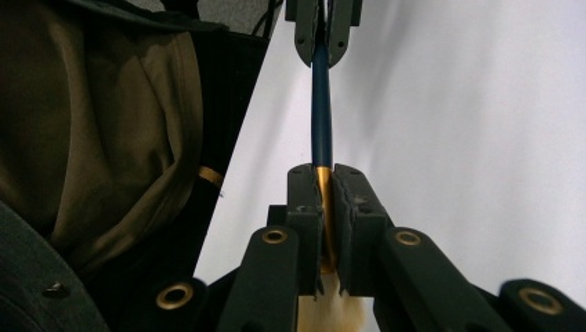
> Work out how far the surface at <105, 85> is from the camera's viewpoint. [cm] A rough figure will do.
About 27 cm.
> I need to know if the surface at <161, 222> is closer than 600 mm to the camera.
Yes.
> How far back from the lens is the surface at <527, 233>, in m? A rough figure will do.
About 0.18 m.
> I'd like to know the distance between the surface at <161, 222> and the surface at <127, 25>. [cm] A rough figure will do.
About 21 cm.
